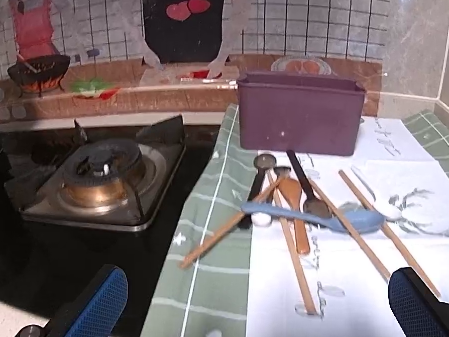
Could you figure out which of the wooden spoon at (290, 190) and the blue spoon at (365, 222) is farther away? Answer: The wooden spoon
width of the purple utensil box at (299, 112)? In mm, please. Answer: 180 mm
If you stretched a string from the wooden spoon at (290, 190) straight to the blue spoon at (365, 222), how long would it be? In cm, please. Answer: 10.5 cm
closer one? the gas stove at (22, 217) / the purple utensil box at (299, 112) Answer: The gas stove
